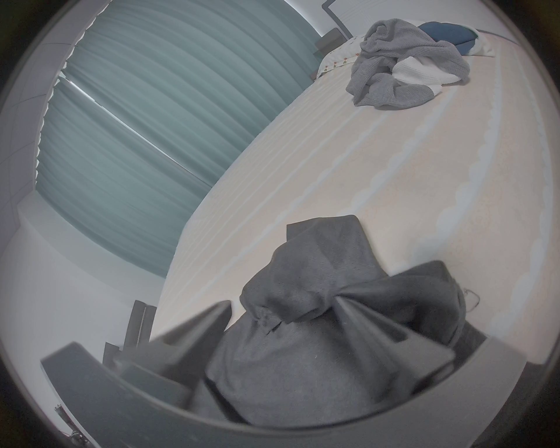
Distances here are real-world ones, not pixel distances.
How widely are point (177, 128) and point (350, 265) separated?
4.786 feet

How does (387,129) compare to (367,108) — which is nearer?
(387,129)

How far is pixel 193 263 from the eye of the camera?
0.423 metres

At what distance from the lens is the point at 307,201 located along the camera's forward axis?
0.639 feet

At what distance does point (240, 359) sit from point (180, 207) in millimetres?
1567

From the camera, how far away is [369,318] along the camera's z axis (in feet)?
0.219

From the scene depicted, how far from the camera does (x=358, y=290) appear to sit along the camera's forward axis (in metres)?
0.091

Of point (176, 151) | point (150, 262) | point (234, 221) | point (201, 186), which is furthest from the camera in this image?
point (150, 262)

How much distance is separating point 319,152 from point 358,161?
0.304 ft

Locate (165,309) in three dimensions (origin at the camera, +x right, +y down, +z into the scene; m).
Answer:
(-0.442, 0.329, 0.447)

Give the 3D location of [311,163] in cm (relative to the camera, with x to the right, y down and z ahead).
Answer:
(5.4, -10.1, 23.8)

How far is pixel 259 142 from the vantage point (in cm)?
68.3

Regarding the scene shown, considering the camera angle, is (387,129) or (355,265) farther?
(387,129)

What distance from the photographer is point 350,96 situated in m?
0.281

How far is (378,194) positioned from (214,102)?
1357 mm

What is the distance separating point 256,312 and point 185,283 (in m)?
0.372

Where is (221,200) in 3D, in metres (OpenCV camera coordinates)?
(-0.229, -0.091, 0.564)

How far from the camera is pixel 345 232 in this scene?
116 mm

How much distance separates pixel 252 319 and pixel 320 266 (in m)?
0.097

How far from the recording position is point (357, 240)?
0.110 meters

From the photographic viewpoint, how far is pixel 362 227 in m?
0.114

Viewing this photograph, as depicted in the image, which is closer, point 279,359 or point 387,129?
point 279,359

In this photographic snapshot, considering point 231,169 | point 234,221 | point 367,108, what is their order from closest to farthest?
point 367,108
point 234,221
point 231,169
